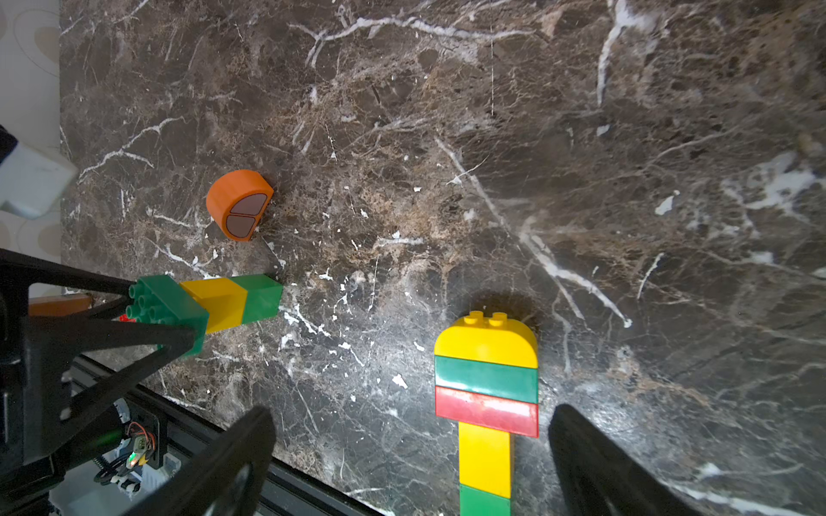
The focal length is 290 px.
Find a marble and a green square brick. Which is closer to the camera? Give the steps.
Marble: at (563, 164), depth ≈ 18.7 cm
Green square brick: at (262, 289), depth ≈ 27.2 cm
Compare the depths: 18.7 < 27.2
Closer to the camera: marble
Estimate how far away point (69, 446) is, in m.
0.363
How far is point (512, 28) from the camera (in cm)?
19.7
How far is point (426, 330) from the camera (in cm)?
22.9
